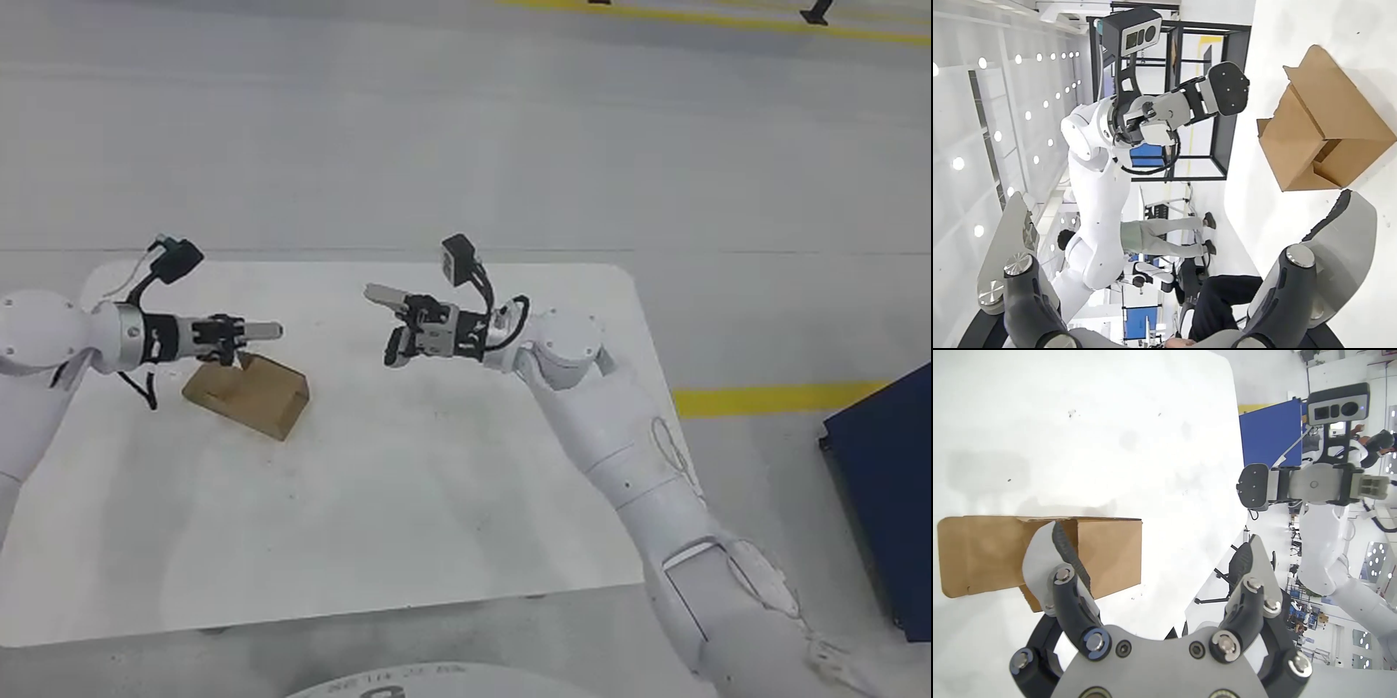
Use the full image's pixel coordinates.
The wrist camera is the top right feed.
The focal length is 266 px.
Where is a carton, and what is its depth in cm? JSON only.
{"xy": [1326, 127], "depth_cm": 22.4}
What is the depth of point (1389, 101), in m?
0.236
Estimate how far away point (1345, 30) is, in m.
0.283
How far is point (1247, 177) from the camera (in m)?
0.556
